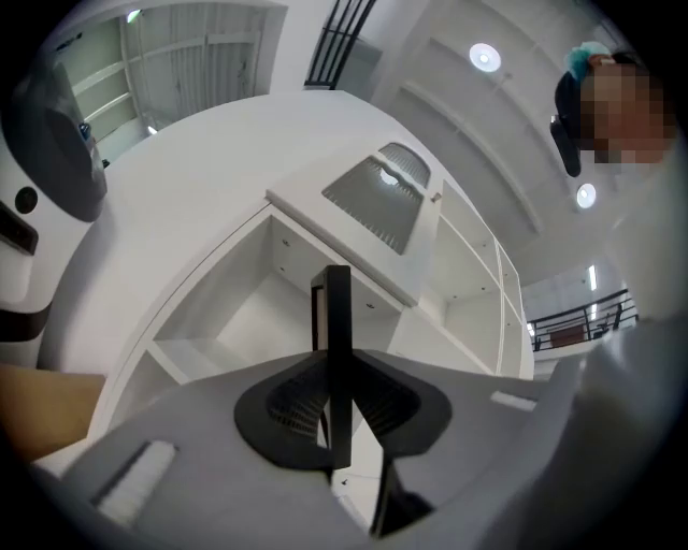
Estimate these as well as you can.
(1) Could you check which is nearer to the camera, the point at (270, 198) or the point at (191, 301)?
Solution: Closer: the point at (191, 301)
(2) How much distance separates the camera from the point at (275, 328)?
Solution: Close to 15.1 inches.
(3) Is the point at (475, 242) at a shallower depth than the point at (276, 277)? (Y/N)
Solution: N
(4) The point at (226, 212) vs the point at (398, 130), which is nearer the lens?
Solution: Pretty sure it's the point at (226, 212).
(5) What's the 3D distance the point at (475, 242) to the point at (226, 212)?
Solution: Best guess: 41.6 inches.
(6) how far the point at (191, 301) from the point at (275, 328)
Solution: It comes to 9.8 inches.
